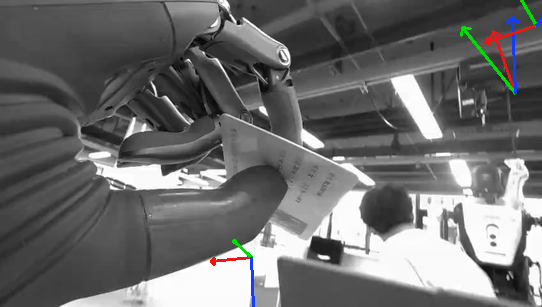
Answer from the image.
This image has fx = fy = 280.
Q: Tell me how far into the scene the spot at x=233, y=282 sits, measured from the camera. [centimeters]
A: 58.1 cm
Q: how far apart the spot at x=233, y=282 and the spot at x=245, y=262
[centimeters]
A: 4.7 cm
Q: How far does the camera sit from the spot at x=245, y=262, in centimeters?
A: 60.7 cm
